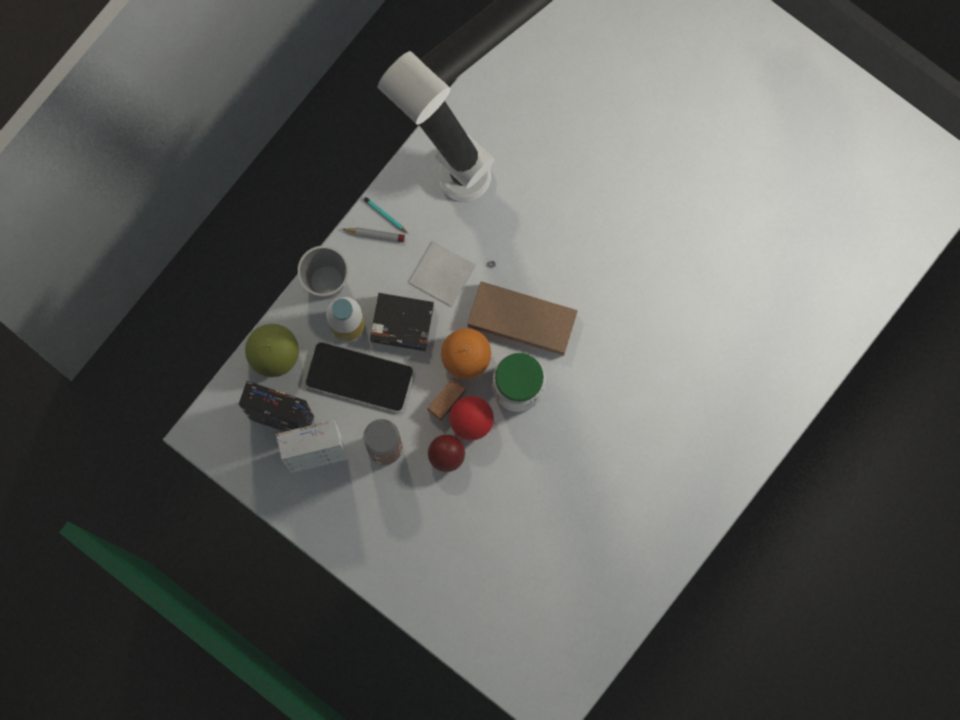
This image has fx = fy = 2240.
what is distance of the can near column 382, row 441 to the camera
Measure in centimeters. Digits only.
325
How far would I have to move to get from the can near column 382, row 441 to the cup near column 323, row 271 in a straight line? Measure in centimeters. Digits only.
32
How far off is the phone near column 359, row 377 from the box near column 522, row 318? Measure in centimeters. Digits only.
26
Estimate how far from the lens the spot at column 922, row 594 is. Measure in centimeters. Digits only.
408
